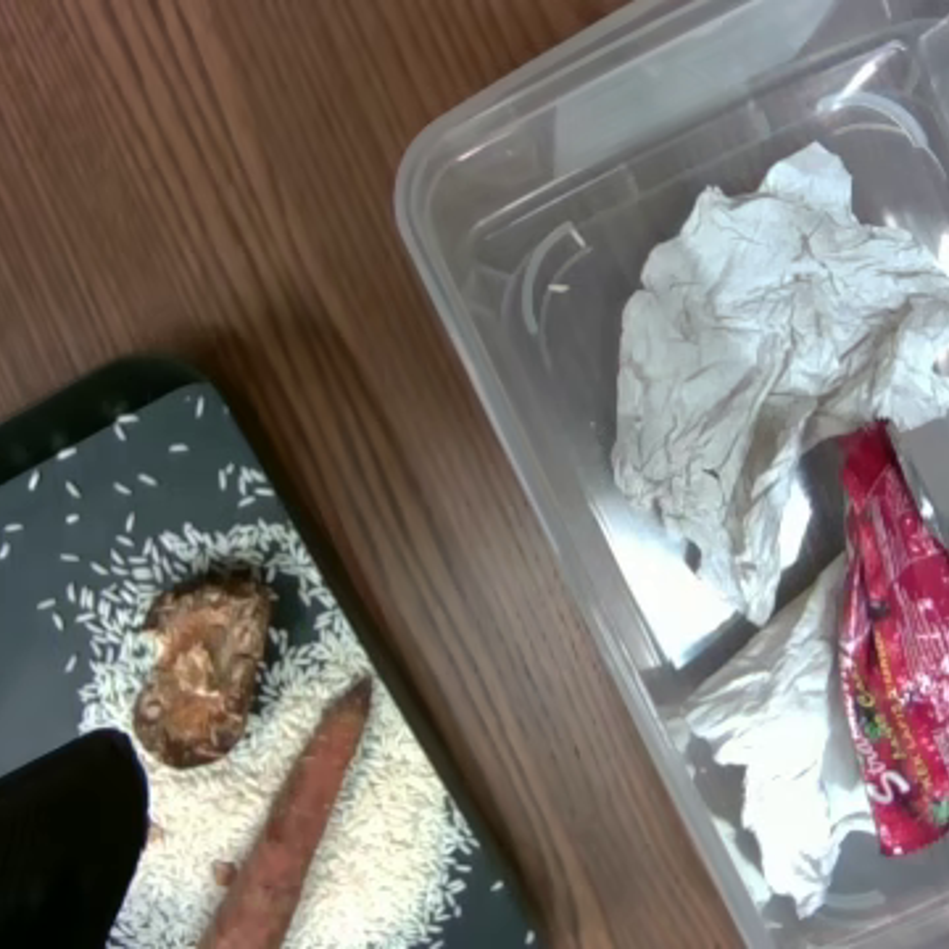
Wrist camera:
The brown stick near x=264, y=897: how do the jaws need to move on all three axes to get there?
Move the gripper 98 mm left, 182 mm down and 124 mm forward.
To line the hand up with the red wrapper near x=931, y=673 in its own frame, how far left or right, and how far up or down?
The sideways and vertical offset from the gripper's axis to the red wrapper near x=931, y=673 is 120 mm right and 104 mm down.
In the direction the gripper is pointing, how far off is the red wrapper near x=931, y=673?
147 mm in the pointing direction.
